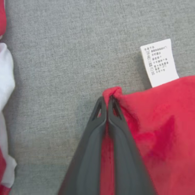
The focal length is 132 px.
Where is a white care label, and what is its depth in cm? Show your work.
Pixel: (161, 62)
Opposite edges: (144, 67), (174, 59)
Apparent size = √((174 - 144)² + (67 - 59)²) = 31 px
Physical size ≈ 2.6 cm
Depth = focal length × physical size / apparent size = 132 × 2.6 / 31 = 11.1 cm
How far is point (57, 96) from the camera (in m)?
0.114
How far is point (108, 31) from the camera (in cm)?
12.0
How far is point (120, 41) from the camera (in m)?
0.118
